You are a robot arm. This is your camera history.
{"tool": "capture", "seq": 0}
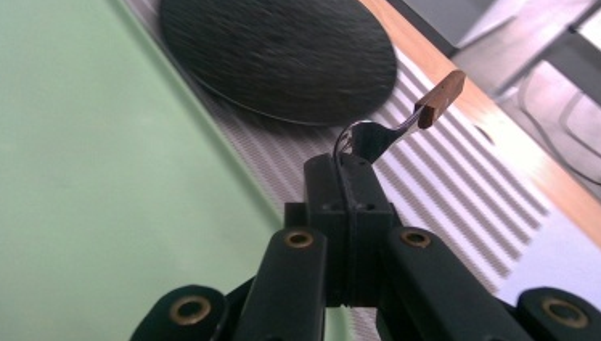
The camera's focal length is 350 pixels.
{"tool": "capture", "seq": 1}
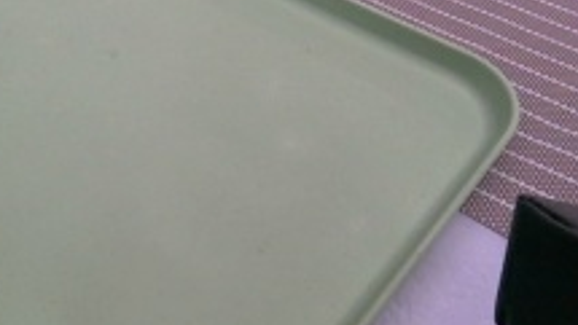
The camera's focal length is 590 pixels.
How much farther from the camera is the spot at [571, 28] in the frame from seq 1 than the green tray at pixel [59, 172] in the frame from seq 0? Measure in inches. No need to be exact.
4 inches

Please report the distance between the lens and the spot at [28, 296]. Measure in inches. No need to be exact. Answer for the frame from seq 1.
8 inches

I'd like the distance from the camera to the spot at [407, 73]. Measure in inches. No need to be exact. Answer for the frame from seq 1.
11 inches

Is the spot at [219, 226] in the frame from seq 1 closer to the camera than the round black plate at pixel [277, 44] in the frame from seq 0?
Yes

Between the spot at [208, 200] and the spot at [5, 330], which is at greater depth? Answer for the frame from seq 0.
The spot at [208, 200]

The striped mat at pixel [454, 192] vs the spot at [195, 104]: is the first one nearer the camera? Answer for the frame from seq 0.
No

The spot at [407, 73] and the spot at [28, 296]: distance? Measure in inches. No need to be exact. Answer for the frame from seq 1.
7 inches

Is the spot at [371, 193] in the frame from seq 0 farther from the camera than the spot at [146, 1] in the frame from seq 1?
No

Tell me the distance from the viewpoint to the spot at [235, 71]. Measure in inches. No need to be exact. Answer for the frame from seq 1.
11 inches

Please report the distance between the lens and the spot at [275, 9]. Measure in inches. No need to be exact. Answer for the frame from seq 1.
12 inches

